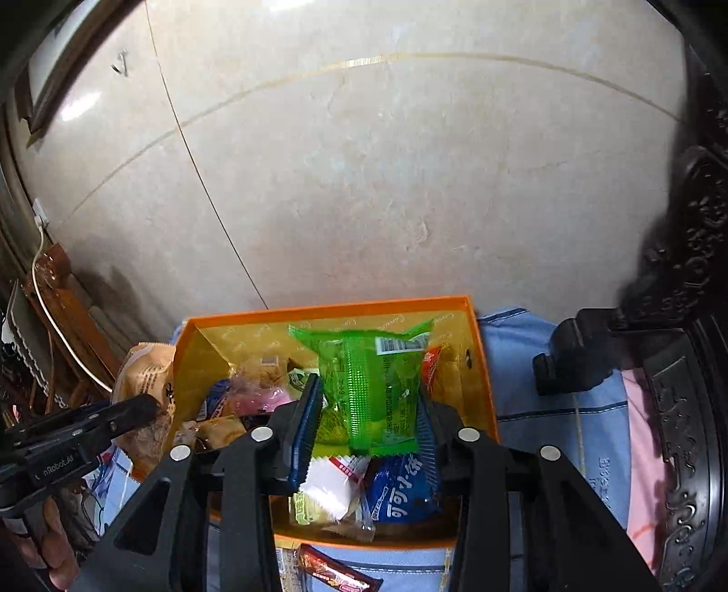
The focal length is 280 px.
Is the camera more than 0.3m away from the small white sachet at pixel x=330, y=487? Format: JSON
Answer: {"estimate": false}
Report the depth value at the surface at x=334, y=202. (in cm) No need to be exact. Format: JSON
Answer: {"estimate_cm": 26}
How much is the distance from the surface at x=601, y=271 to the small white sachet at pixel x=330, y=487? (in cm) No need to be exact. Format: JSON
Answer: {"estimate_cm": 36}
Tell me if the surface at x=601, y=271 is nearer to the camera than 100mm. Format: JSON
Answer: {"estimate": false}
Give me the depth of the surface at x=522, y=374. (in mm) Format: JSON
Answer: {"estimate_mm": 302}
